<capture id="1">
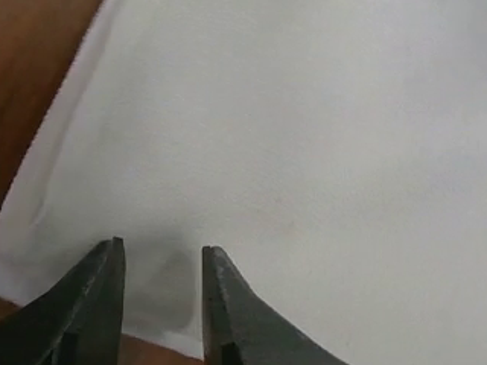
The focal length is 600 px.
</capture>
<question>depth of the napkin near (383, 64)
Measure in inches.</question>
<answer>6.8 inches</answer>
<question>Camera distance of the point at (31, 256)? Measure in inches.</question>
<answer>6.1 inches</answer>
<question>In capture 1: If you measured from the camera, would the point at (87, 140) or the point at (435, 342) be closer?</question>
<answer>the point at (87, 140)</answer>
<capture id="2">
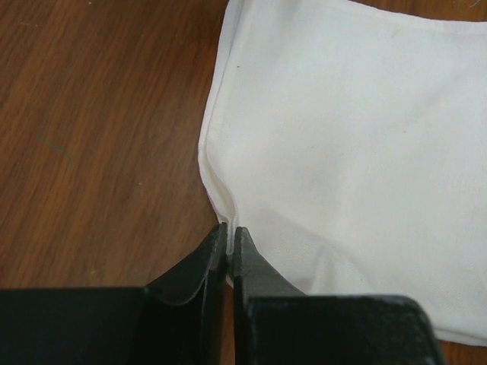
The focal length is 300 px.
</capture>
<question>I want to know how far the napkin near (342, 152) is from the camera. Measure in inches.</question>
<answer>8.5 inches</answer>
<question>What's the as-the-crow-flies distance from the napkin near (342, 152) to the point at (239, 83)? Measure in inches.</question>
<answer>3.6 inches</answer>
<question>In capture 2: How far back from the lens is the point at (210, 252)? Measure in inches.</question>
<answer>4.1 inches</answer>
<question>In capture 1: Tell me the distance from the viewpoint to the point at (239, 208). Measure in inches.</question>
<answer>6.7 inches</answer>
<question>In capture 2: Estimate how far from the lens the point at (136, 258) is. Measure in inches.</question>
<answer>7.7 inches</answer>
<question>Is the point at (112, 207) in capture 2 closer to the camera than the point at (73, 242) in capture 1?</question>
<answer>no</answer>
